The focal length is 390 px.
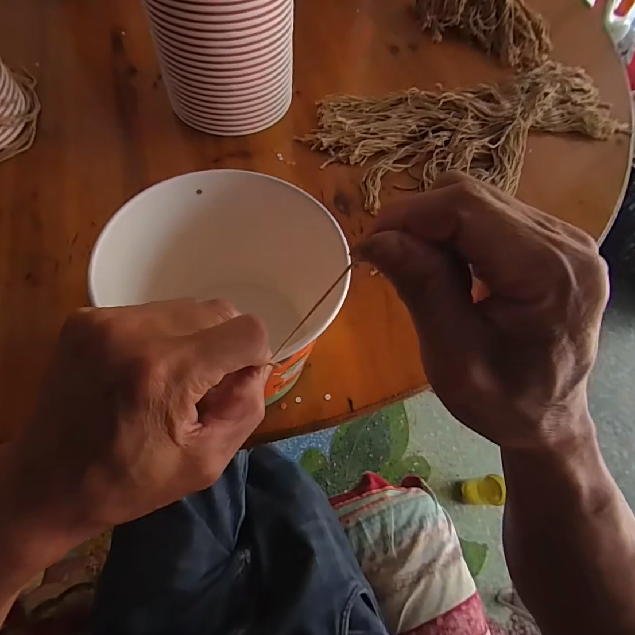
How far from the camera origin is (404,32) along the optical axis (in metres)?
0.612

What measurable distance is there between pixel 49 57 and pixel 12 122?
15.2 cm

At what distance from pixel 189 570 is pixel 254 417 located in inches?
11.05

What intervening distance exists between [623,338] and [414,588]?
3.819 feet

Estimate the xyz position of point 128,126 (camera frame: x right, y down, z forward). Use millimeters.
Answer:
(-244, -246, 491)

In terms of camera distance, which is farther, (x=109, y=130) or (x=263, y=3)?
(x=109, y=130)

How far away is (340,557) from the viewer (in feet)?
1.470

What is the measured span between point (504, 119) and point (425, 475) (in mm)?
876

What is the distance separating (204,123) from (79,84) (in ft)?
0.670

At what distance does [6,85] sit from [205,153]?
24.7 cm

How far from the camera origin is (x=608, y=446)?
1.152 m

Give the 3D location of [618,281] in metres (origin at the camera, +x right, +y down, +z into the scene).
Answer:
(1.020, -0.125, 1.356)

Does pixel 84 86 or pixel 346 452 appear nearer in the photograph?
pixel 84 86

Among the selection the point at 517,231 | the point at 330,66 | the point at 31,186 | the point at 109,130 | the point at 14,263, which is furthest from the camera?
the point at 330,66

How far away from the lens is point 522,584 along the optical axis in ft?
0.937

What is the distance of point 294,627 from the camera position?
1.232 feet

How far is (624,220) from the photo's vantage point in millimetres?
1280

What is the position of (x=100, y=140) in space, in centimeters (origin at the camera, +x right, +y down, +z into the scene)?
(-27.3, -22.2, 47.8)

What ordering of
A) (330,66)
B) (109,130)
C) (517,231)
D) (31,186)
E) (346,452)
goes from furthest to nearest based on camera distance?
(346,452) > (330,66) > (109,130) > (31,186) > (517,231)

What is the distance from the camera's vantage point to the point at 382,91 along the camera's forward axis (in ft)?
1.763

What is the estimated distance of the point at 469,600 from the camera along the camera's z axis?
1.712ft

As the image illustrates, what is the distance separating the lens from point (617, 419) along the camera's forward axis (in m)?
1.153

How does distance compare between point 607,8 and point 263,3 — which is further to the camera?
point 607,8
